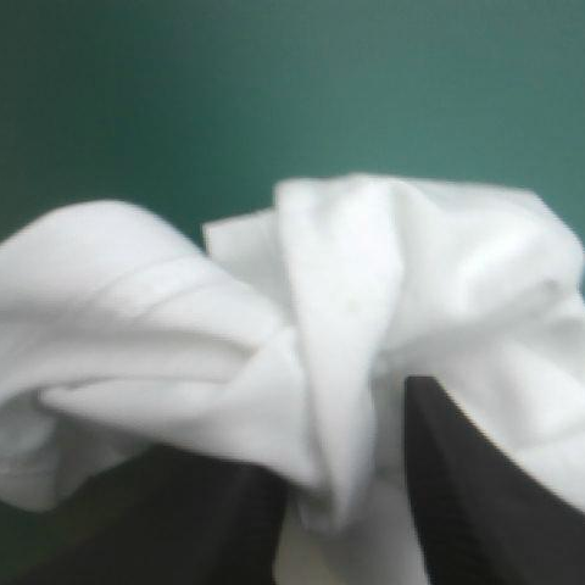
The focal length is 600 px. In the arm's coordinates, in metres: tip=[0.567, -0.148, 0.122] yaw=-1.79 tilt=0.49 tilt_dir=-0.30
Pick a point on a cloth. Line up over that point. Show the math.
Cloth: at (266, 350)
Spot straight below the gripper: (351, 420)
Gap right in the image ~ -0.015 m
Gap up in the image ~ 0.014 m
Image right, in the arm's axes = (cos(yaw), sin(yaw)) = (cos(-1.79), sin(-1.79)) = (-0.217, -0.976)
Image up, in the arm's axes = (-sin(yaw), cos(yaw)) = (0.976, -0.217)
Move = gap right * image right + gap up * image up = -0.015 * (-0.217, -0.976) + 0.014 * (0.976, -0.217) = (0.017, 0.012) m
Target = tip + move = (0.567, -0.148) + (0.017, 0.012) = (0.584, -0.136) m
Distance to move = sqrt(0.017**2 + 0.012**2) = 0.021 m
Lined up already (within 0.02 m)? 0.021 >= 0.02, so no
